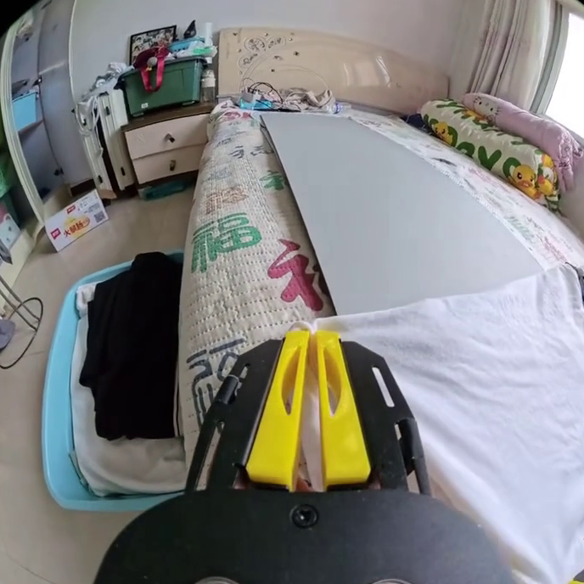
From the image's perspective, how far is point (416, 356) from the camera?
0.230 metres

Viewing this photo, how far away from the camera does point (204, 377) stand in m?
0.244

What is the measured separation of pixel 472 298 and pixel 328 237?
0.804ft

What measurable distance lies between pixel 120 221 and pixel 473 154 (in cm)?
281.3

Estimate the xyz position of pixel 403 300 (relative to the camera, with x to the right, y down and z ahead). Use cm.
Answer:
(14.7, 0.7, 29.4)

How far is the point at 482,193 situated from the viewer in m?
0.742

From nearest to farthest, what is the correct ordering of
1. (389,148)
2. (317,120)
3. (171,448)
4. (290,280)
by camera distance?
1. (290,280)
2. (171,448)
3. (389,148)
4. (317,120)

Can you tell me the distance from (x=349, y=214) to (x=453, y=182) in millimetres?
615

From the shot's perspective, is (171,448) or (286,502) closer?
(286,502)

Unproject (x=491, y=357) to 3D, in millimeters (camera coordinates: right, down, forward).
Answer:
(253, 74, 228)

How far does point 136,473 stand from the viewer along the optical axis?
0.374 metres

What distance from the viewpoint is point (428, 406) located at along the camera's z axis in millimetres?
196

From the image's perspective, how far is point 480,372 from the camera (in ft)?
0.706

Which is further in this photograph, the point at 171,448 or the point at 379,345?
the point at 171,448

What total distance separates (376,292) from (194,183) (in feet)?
6.936

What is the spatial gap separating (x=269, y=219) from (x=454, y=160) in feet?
4.386

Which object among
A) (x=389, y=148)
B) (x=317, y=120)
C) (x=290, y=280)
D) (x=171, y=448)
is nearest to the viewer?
(x=290, y=280)

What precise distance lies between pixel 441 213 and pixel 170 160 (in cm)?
201.3

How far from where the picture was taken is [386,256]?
35.4 cm

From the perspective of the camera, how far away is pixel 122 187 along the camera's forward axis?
1.749 m

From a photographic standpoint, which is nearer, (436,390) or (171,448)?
(436,390)

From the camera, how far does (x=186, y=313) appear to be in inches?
12.50

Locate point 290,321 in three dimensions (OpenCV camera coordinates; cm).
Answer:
(-0.2, 3.4, 28.1)
